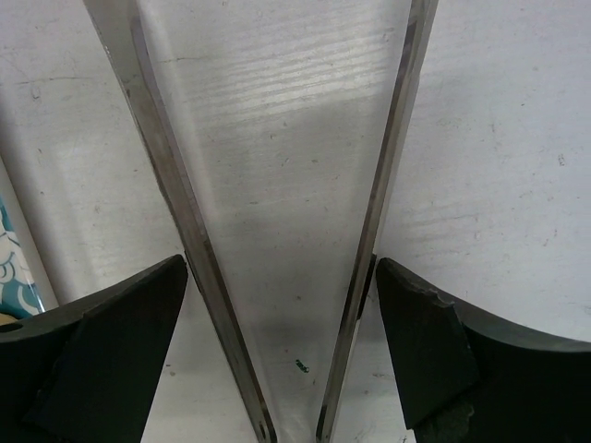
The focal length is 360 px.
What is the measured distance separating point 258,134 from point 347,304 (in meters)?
0.08

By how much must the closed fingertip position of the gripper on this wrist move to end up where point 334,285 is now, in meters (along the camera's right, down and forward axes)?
(0.023, 0.008, 0.004)

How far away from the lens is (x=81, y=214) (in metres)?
0.15

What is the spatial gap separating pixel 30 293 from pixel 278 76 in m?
0.14

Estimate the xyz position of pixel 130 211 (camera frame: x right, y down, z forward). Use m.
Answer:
(-0.069, -0.006, 0.150)

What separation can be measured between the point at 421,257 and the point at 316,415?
0.09 m

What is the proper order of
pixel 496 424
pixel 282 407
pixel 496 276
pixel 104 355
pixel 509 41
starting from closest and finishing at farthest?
pixel 496 424 → pixel 104 355 → pixel 509 41 → pixel 496 276 → pixel 282 407

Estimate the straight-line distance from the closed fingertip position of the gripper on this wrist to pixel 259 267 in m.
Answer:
0.01

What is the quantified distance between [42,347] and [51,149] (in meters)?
0.11

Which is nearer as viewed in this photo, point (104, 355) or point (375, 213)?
point (104, 355)

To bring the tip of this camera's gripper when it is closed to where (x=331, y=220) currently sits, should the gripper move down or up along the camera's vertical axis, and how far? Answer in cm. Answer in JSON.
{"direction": "up", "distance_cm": 1.9}

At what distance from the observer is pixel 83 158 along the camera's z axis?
14.5 centimetres

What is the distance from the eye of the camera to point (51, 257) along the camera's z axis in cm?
15.6

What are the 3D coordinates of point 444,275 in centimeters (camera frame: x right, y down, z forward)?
(6.2, 2.0, 14.9)

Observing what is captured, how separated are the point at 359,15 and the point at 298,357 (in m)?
0.14

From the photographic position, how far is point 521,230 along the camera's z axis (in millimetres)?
142

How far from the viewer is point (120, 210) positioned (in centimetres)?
15.0

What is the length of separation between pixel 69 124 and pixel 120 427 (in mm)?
113

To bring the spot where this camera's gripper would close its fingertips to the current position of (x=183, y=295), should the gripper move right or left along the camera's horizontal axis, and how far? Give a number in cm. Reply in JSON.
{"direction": "left", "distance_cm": 4.0}

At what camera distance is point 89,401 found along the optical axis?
8.3 cm

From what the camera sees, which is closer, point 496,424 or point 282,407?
point 496,424

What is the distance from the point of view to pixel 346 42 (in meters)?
0.13

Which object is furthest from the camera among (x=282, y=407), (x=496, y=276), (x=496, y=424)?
(x=282, y=407)

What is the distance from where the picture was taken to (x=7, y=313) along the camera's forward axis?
0.16 metres

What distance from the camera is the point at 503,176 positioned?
0.14 meters

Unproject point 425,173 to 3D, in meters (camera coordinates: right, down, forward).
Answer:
(0.050, -0.021, 0.138)
